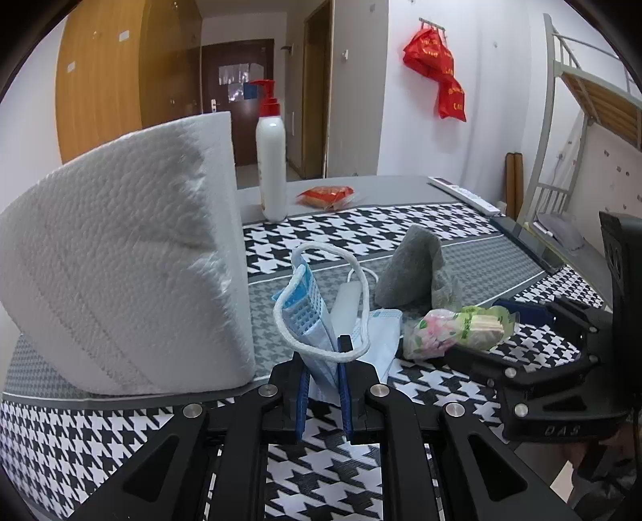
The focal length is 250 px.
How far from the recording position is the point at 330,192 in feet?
1.209

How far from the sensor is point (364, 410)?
0.071 m

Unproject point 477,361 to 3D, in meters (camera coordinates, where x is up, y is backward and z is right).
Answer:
(-0.048, -0.119, 0.090)

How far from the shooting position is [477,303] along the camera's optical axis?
0.732ft

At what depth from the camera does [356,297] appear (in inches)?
8.24

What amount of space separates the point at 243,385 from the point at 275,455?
5.5 centimetres

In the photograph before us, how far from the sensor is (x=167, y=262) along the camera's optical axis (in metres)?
0.082

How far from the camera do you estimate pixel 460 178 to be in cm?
153.2

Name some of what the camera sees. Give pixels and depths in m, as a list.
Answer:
- blue face mask [305,305]: 0.088 m

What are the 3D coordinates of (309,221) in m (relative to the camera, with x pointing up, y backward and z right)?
(0.081, -0.341, -0.019)

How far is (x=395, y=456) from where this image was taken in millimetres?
47

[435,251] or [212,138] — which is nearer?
[212,138]

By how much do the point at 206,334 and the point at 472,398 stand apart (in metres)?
0.186

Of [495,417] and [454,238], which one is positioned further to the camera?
[454,238]

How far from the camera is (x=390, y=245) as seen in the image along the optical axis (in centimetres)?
30.1

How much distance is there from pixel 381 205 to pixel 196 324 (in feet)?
1.175

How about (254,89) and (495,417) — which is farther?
(254,89)

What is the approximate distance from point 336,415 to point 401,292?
114 millimetres
